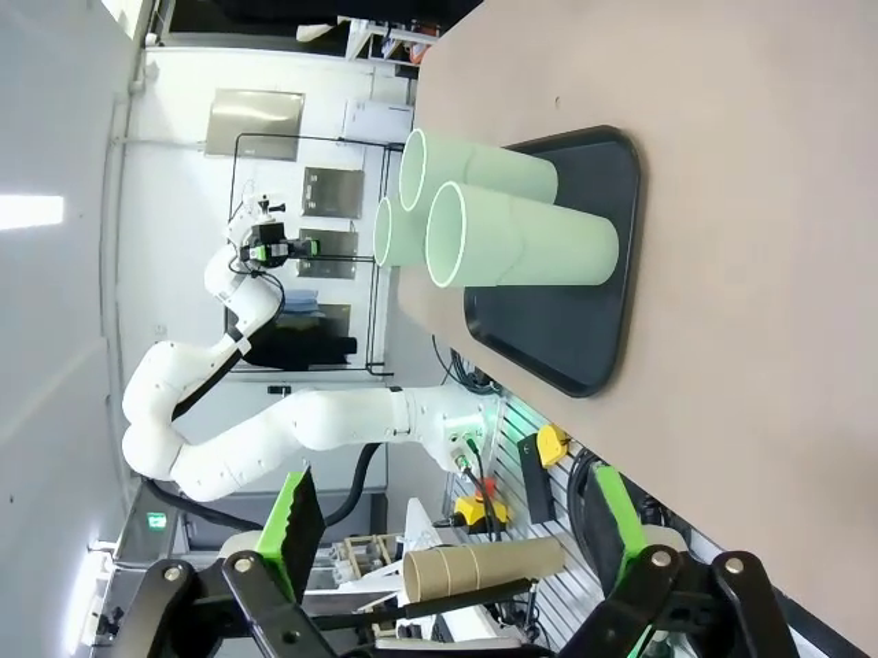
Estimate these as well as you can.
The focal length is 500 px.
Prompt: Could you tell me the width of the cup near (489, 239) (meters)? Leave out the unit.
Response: 0.071

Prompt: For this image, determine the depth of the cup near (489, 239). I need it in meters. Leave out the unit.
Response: 0.371

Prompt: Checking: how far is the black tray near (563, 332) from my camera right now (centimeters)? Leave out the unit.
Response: 51.4

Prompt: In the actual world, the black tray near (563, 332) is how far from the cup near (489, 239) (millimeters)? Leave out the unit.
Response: 182

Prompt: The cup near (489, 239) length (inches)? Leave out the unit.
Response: 6.8

